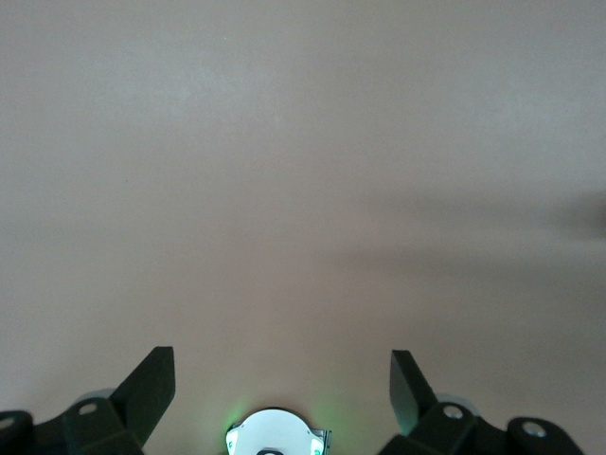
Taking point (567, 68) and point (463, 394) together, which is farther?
point (463, 394)

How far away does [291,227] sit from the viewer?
606 millimetres

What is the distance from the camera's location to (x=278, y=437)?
65.8 centimetres

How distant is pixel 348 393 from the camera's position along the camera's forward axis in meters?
0.685

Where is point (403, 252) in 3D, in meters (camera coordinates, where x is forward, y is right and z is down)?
(0.611, 0.163, 0.035)

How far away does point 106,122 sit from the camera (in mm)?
574

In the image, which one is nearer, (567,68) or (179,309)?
(567,68)

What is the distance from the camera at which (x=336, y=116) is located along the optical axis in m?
0.560

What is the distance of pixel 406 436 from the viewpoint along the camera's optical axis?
0.290ft

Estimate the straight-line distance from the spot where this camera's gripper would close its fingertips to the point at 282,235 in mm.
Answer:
451

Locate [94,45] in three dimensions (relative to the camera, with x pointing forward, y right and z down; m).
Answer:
(0.546, -0.318, -0.278)

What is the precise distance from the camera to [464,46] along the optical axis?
1.736ft

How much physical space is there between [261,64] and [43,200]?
1.403 ft

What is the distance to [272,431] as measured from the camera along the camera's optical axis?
2.186 ft

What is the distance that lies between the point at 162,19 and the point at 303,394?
2.197ft

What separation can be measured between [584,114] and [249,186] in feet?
1.714

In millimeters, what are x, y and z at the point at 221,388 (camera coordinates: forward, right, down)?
(691, -161, 296)

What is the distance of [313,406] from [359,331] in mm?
180

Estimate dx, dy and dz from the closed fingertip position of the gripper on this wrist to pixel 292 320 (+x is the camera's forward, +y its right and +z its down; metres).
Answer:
(0.485, -0.014, 0.096)

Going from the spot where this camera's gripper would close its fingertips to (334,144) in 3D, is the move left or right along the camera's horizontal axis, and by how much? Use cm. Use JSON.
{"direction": "right", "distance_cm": 5.5}

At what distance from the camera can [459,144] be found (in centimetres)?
56.4

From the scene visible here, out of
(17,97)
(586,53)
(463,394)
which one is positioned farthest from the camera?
(463,394)

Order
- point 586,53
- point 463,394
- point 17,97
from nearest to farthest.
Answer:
point 586,53, point 17,97, point 463,394

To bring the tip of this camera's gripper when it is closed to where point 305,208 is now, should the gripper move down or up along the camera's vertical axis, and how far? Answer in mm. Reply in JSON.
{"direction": "up", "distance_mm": 100}

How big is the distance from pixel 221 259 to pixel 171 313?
0.461 ft

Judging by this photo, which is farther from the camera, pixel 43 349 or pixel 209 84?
pixel 43 349

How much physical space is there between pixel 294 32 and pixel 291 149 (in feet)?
0.548
